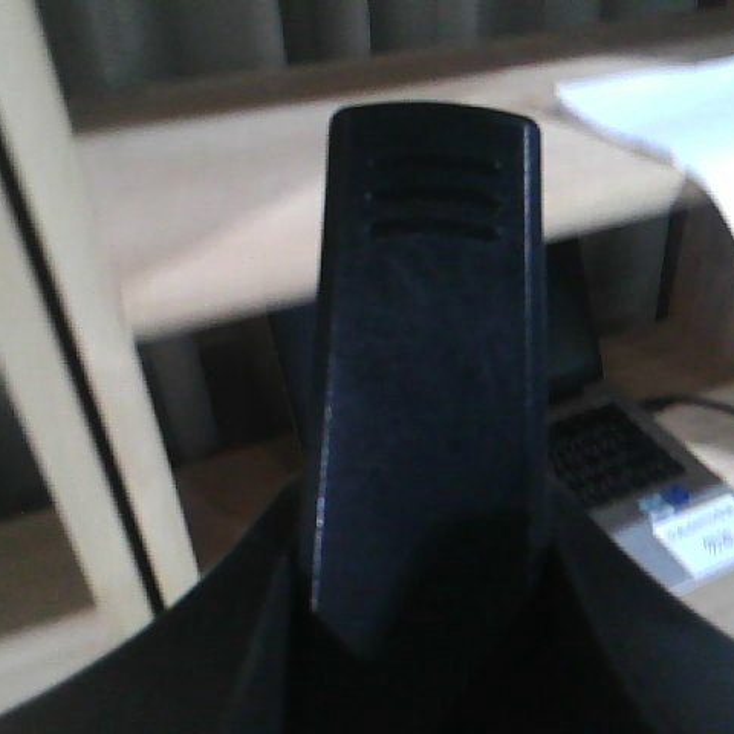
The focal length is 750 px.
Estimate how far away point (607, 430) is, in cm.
68.4
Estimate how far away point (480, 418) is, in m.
0.093
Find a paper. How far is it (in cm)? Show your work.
Pixel: (717, 534)
Edge pixels: (702, 503), (728, 567)
Size in the image = √((728 - 702)² + (567 - 503)²) = 69 px
Physical size ≈ 5.6 cm
Distance from the camera = focal length × physical size / size in the image = 750 × 5.6 / 69 = 60.9 cm
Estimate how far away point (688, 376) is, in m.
0.770
